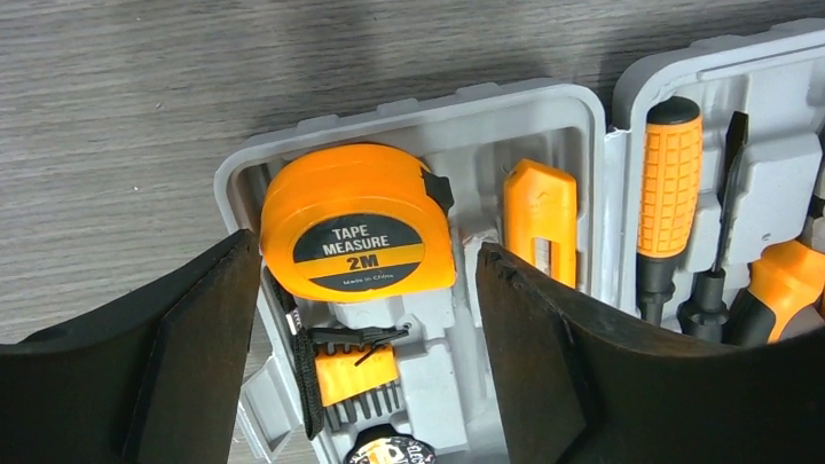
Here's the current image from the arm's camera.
where is the case at x=784, y=73 relative to the tape measure at x=355, y=246 in camera left/right, up/down, forward/back terms?
Options: right 13.9 centimeters, up 5.5 centimeters, forward 0.9 centimeters | right 13.9 centimeters, down 5.5 centimeters, forward 0.9 centimeters | left 13.9 centimeters, down 5.5 centimeters, forward 0.9 centimeters | left 13.9 centimeters, up 5.5 centimeters, forward 0.9 centimeters
-> right 13.9 centimeters, up 5.5 centimeters, forward 0.9 centimeters
Would the tape measure be narrow enough to fit between fingers spread 4 centimeters apart?
Options: Yes | No
-> No
